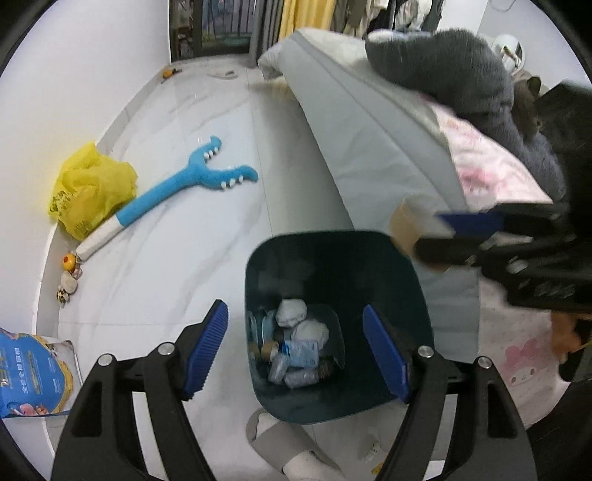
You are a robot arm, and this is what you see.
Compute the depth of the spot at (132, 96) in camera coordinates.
~824 mm
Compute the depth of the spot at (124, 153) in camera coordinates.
~717 mm
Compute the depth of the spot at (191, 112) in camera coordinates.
~908 mm
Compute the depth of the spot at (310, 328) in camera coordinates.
~457 mm
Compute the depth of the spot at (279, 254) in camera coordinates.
~299 mm
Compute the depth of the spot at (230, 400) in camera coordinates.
~389 mm
